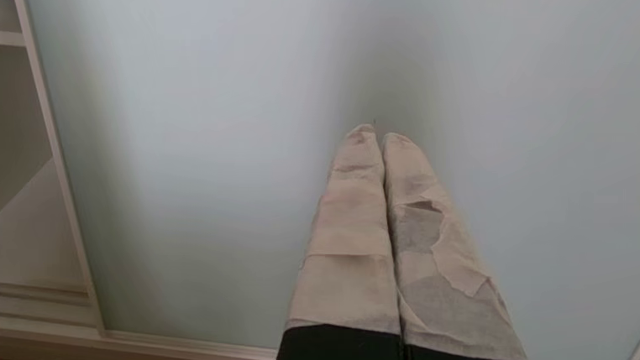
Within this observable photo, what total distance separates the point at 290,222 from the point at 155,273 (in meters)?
0.235

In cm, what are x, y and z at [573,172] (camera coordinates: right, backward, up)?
(30.2, -63.7, 0.9)

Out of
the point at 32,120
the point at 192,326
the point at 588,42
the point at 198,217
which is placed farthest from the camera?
the point at 32,120

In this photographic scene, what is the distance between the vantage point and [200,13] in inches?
22.64

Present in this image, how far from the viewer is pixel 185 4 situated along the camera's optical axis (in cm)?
57.2

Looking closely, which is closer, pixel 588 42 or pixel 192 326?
pixel 588 42

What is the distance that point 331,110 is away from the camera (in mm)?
623

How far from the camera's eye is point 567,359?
82.1cm

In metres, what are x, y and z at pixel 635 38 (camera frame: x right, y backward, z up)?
(0.321, -0.542, 0.144)

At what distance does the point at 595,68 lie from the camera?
56.4 centimetres

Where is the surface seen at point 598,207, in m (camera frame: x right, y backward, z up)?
(0.345, -0.661, -0.034)

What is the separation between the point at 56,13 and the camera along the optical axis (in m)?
0.592

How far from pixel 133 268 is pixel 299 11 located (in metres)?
0.470

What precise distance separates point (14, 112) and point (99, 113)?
1.883ft

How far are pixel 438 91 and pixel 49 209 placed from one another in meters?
0.885

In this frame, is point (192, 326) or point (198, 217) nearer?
point (198, 217)

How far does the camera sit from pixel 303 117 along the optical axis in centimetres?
63.3

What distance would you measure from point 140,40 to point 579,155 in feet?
1.688

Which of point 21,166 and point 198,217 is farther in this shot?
point 21,166

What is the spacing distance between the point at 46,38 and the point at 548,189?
611 millimetres

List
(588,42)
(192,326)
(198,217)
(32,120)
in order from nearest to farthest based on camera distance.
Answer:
1. (588,42)
2. (198,217)
3. (192,326)
4. (32,120)

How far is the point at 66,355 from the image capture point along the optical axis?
92.9 cm

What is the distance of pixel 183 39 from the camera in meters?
0.594
